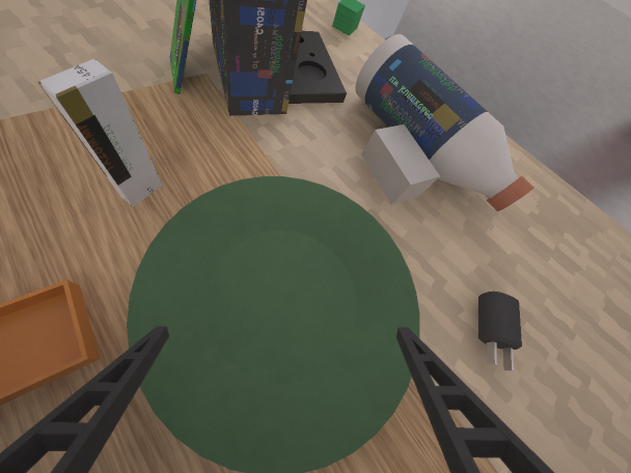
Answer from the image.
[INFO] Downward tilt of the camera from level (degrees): 61
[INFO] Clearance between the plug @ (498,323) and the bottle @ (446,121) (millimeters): 71
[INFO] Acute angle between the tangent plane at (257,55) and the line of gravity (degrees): 0
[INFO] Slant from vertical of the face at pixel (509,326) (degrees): 88
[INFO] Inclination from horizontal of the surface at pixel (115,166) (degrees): 90
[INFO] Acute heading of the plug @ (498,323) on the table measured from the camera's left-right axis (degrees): 74
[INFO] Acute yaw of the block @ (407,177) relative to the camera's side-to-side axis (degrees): 65
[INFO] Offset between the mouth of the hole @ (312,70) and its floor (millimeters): 5
